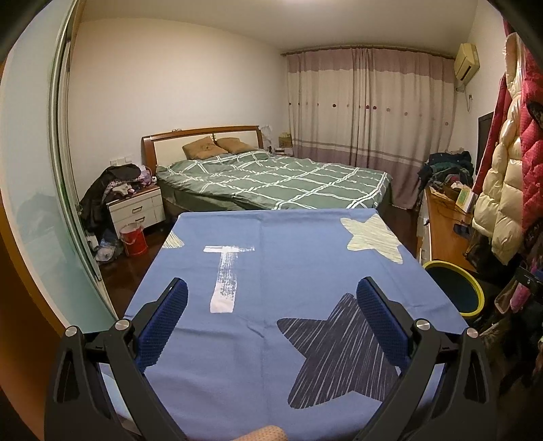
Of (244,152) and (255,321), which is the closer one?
(255,321)

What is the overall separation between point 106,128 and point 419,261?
9.824 feet

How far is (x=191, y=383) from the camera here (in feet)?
0.63

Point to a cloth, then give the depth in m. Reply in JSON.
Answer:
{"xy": [288, 244], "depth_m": 0.503}

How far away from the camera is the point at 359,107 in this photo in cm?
265.1

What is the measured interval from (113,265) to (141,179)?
898 millimetres

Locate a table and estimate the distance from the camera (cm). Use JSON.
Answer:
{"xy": [271, 264], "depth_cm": 43.1}

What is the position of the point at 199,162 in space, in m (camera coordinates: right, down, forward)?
(-0.761, -0.669, 2.135)

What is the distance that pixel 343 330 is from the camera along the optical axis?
27.3 centimetres

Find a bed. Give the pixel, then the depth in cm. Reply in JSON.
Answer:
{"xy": [278, 177], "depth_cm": 183.5}

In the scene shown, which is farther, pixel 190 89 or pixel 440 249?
pixel 190 89

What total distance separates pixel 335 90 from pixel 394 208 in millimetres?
2094

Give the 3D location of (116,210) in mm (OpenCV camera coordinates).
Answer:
(-1415, -127, 1569)

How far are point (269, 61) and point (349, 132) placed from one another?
191.2cm

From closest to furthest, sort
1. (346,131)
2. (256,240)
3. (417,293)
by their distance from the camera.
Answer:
1. (417,293)
2. (256,240)
3. (346,131)

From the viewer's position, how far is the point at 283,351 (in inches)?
9.78

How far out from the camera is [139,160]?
1988 millimetres

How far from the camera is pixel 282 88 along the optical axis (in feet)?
10.95

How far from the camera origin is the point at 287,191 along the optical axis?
144.0 centimetres

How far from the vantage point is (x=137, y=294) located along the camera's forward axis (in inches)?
12.91

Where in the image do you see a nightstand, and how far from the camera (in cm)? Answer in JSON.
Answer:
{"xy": [137, 207], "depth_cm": 174.7}
